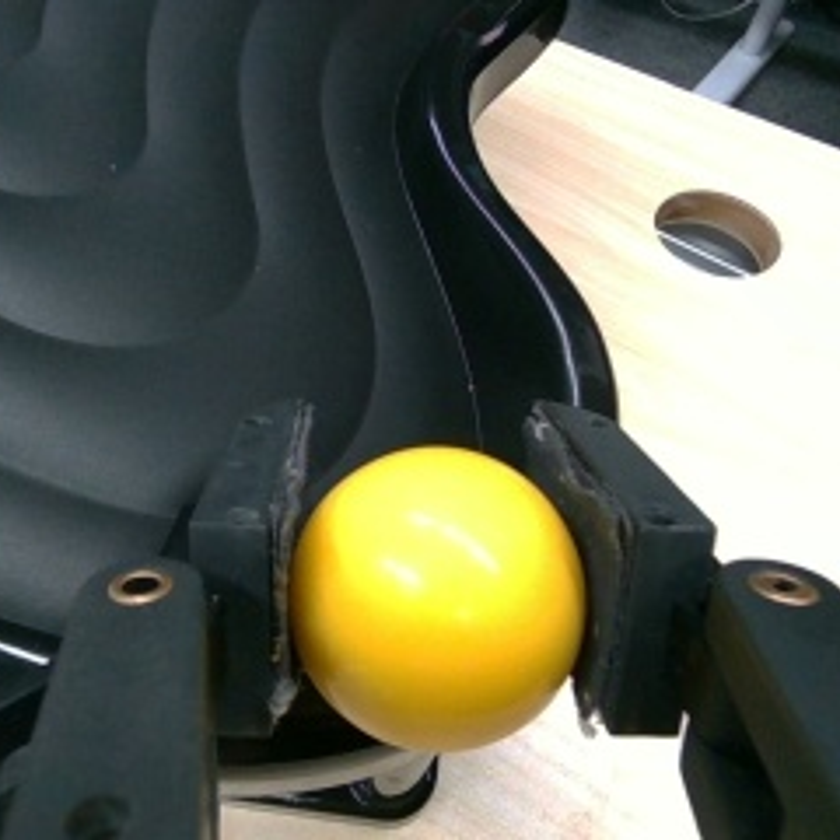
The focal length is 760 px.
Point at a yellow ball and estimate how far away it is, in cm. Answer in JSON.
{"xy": [439, 579], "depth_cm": 7.8}
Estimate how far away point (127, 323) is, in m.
0.15
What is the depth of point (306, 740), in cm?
9.3
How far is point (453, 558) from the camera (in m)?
0.08
